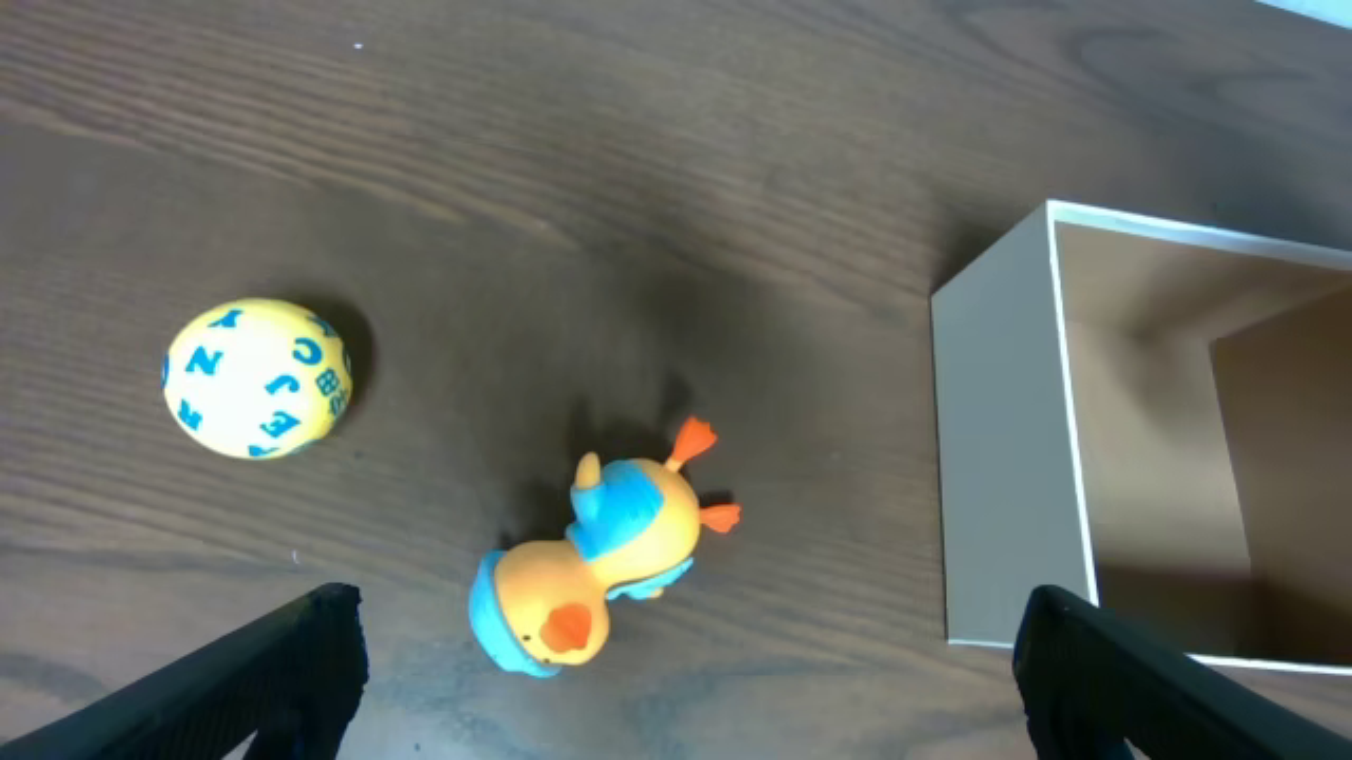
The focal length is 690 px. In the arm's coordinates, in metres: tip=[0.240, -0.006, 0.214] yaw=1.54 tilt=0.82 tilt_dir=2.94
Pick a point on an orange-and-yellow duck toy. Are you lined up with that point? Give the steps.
Orange-and-yellow duck toy: at (546, 583)
Spot straight below the gripper: (591, 626)
Offset right in the image ≈ -0.018 m
Offset up in the image ≈ 0.014 m
Image right, in the arm's axes = (cos(yaw), sin(yaw)) = (cos(1.54), sin(1.54)) = (0.031, 1.000)
Image up, in the arm's axes = (-sin(yaw), cos(yaw)) = (-1.000, 0.031)
Move = offset right × image right + offset up × image up = -0.018 × (0.031, 1.000) + 0.014 × (-1.000, 0.031) = (-0.015, -0.018) m
Target = tip + move = (0.240, -0.006) + (-0.015, -0.018) = (0.225, -0.024) m
Distance to move = √((-0.015)² + (-0.018)²) = 0.023 m
Lined up (within 0.02 m)? 0.023 ≥ 0.02, so no
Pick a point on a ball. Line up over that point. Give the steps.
Ball: at (256, 376)
Spot straight below the gripper: (591, 626)
Offset right in the image ≈ -0.131 m
Offset up in the image ≈ 0.085 m
Image right, in the arm's axes = (cos(yaw), sin(yaw)) = (cos(1.54), sin(1.54)) = (0.031, 1.000)
Image up, in the arm's axes = (-sin(yaw), cos(yaw)) = (-1.000, 0.031)
Move = offset right × image right + offset up × image up = -0.131 × (0.031, 1.000) + 0.085 × (-1.000, 0.031) = (-0.089, -0.128) m
Target = tip + move = (0.240, -0.006) + (-0.089, -0.128) = (0.151, -0.134) m
Distance to move = √((-0.089)² + (-0.128)²) = 0.156 m
Lined up before moving (within 0.02 m)? 0.156 ≥ 0.02, so no
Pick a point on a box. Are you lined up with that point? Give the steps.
Box: at (1143, 336)
Spot straight below the gripper: (591, 626)
Offset right in the image ≈ 0.317 m
Offset up in the image ≈ 0.165 m
Image right, in the arm's axes = (cos(yaw), sin(yaw)) = (cos(1.54), sin(1.54)) = (0.031, 1.000)
Image up, in the arm's axes = (-sin(yaw), cos(yaw)) = (-1.000, 0.031)
Move = offset right × image right + offset up × image up = 0.317 × (0.031, 1.000) + 0.165 × (-1.000, 0.031) = (-0.155, 0.322) m
Target = tip + move = (0.240, -0.006) + (-0.155, 0.322) = (0.085, 0.316) m
Distance to move = √((-0.155)² + 0.322²) = 0.357 m
Lined up (within 0.02 m)? 0.357 ≥ 0.02, so no
